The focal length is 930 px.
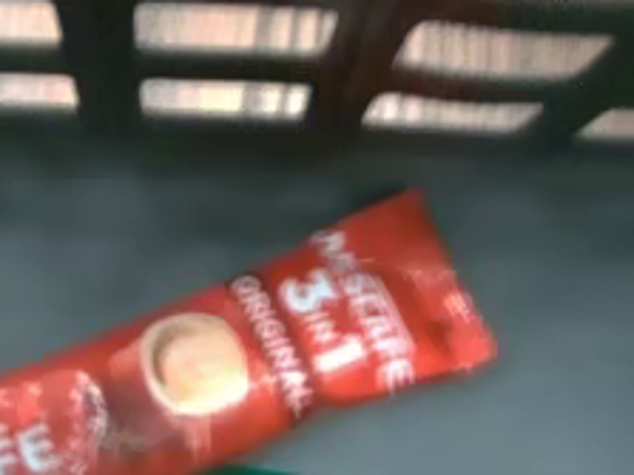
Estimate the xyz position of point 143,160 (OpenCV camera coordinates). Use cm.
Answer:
(-3.3, -1.4, 17.2)

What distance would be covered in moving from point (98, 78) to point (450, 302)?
0.07 metres

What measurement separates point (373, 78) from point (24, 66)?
0.05 metres

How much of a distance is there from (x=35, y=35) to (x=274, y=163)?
0.181 feet

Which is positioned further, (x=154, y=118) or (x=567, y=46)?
(x=154, y=118)

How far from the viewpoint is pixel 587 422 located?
0.17 metres

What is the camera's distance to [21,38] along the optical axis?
13.2 centimetres

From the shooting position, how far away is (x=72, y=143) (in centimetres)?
16.8

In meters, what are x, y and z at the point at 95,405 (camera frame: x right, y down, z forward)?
(-0.038, 0.028, 0.152)

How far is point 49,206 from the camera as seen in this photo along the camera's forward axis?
17.1 centimetres

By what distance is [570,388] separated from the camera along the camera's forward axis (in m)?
0.18

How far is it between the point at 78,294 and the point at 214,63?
5.5 centimetres

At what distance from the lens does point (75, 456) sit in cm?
14.9

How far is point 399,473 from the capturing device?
16.8 cm

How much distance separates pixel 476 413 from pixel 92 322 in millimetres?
73

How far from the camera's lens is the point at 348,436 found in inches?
6.61

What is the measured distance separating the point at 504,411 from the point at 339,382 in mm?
33

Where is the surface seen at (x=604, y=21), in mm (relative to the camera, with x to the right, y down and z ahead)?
(36, -27, 125)

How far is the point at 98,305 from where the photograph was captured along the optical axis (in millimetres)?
168

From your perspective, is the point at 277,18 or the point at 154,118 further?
the point at 154,118
